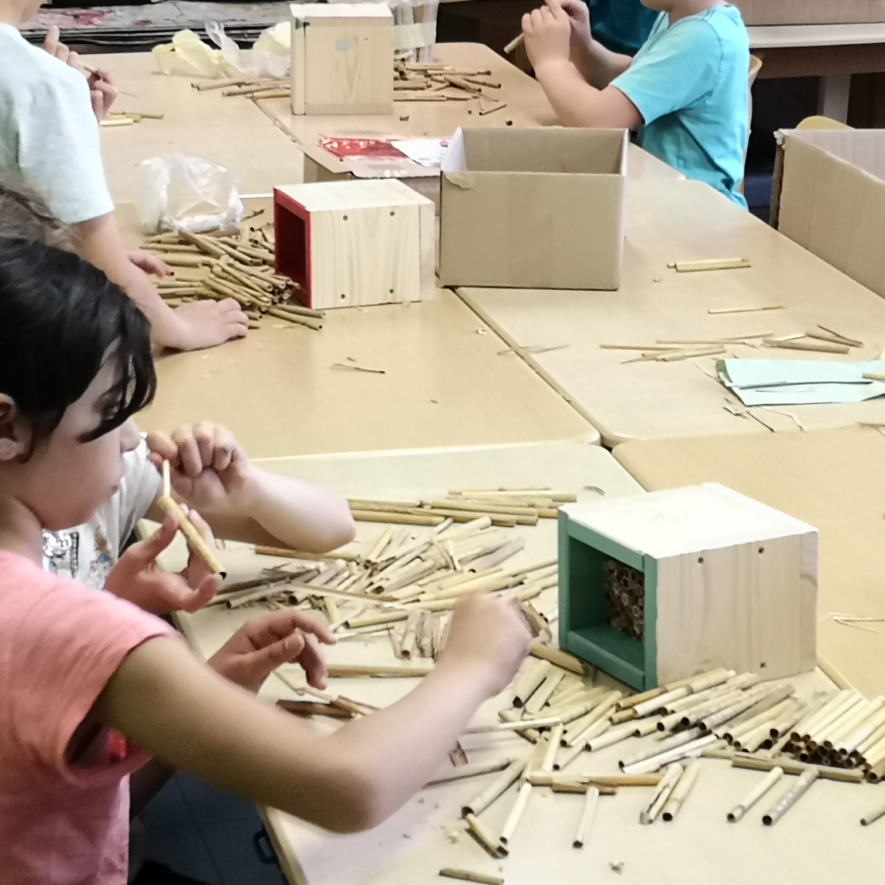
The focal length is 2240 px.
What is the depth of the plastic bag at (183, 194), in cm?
325.6
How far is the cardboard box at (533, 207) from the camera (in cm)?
298.2
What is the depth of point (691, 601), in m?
1.821
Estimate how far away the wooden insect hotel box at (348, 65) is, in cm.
400.4
